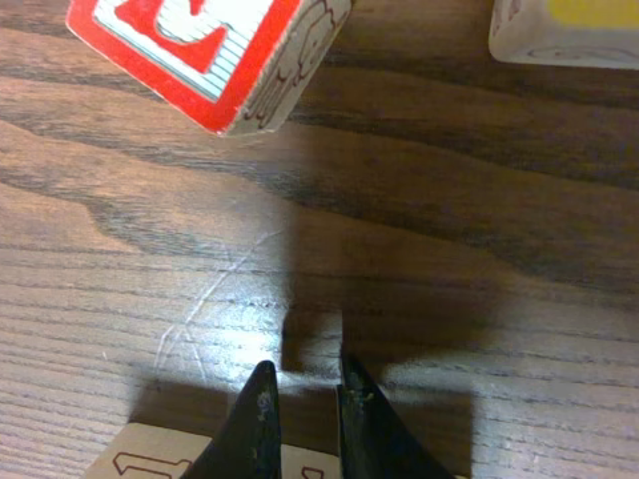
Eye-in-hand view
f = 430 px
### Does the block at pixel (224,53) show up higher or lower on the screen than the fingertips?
higher

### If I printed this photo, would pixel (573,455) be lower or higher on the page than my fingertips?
lower

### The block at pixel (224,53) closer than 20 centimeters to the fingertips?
yes

